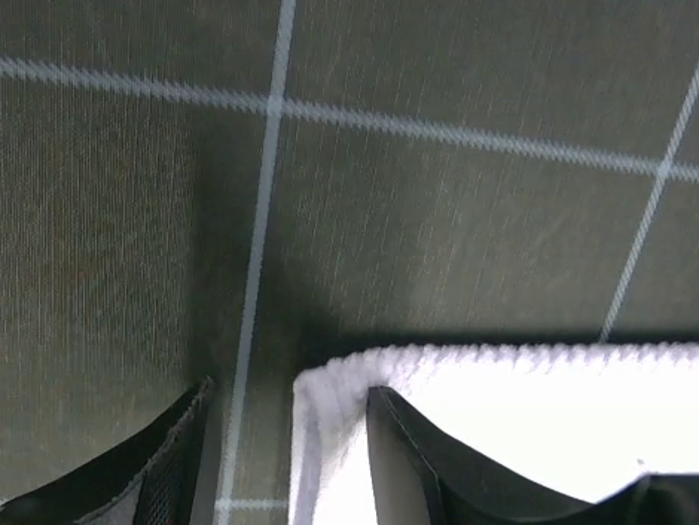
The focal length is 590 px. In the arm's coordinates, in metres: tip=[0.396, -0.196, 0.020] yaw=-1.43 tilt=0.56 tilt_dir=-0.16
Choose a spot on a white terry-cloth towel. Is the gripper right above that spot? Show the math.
White terry-cloth towel: pixel (580, 420)
Where the gripper would land: (288, 390)
Offset right in the image ≈ 0.089 m
Offset up in the image ≈ -0.017 m
Image right, in the arm's axes = (cos(yaw), sin(yaw)) = (cos(-1.43), sin(-1.43)) = (0.140, -0.990)
Image up, in the arm's axes = (-sin(yaw), cos(yaw)) = (0.990, 0.140)
Move = offset right · image right + offset up · image up = 0.089 · (0.140, -0.990) + (-0.017) · (0.990, 0.140) = (-0.004, -0.090) m
New position = tip + move = (0.396, -0.196) + (-0.004, -0.090) = (0.392, -0.286) m
Distance to move = √((-0.004)² + (-0.090)²) = 0.090 m
Lined up (within 0.02 m)? 0.090 ≥ 0.02, so no
